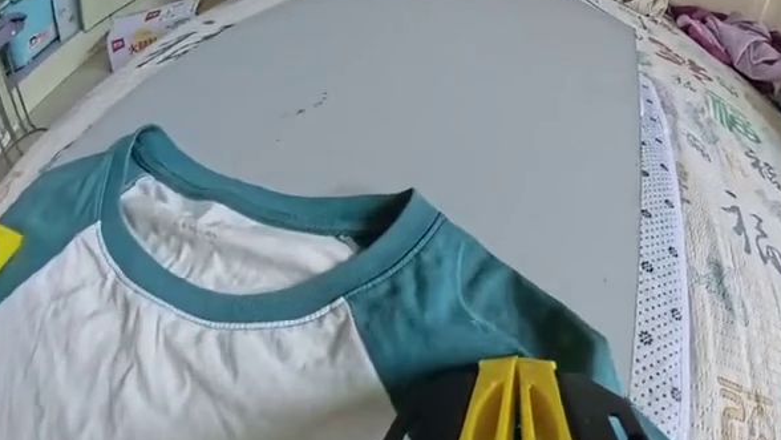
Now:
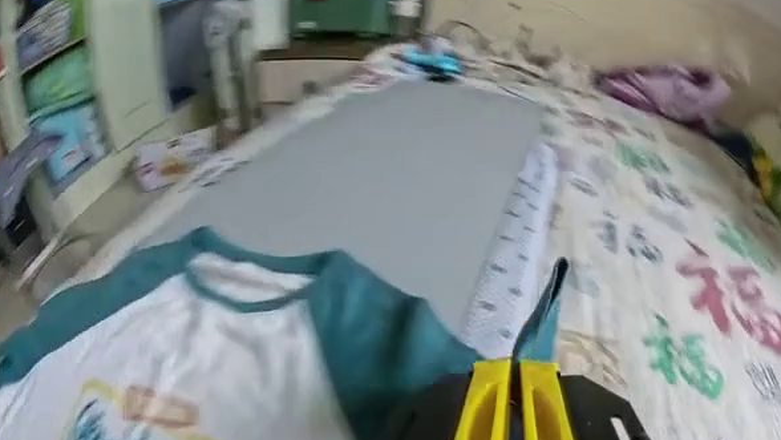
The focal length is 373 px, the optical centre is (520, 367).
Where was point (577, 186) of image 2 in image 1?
[693, 144]
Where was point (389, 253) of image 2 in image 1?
[487, 210]
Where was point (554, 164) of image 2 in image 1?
[661, 106]
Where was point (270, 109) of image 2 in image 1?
out of view
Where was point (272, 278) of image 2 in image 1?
[270, 244]
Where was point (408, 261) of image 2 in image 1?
[521, 232]
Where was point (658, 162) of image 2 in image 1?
[749, 129]
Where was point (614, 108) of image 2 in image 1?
[690, 47]
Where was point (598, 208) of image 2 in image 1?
[720, 182]
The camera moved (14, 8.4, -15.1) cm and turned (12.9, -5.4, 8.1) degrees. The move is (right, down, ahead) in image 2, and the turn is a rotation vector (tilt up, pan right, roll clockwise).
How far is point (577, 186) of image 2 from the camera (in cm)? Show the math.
Match in image 1: (693, 144)
Lens distortion: too large to triangulate
Depth by eye ≈ 62.7 cm
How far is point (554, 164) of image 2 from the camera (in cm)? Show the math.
Match in image 1: (661, 106)
Lens distortion: too large to triangulate
Depth by eye ≈ 67.0 cm
